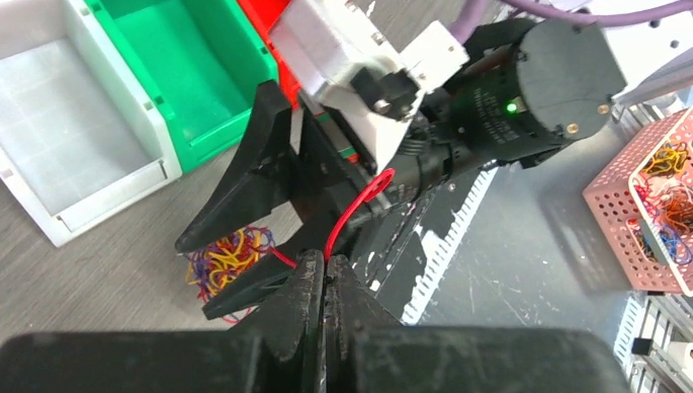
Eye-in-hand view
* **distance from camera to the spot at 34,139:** 37.3 cm
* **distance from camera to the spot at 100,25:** 34.7 cm
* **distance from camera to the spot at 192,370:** 3.2 cm
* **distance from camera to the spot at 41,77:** 38.5 cm
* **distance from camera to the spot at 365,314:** 8.7 cm
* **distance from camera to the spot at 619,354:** 70.4 cm
